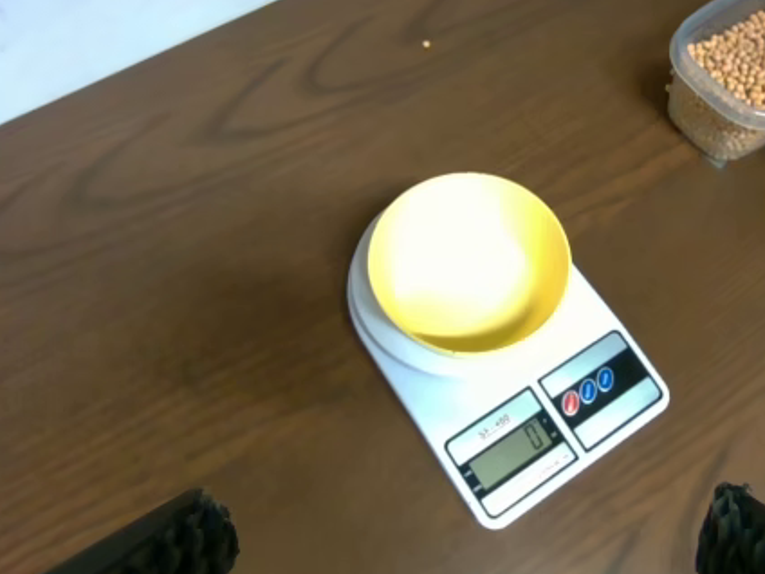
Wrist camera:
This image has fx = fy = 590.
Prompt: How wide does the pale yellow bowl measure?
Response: 119 millimeters

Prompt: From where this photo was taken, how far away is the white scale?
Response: 376 millimeters

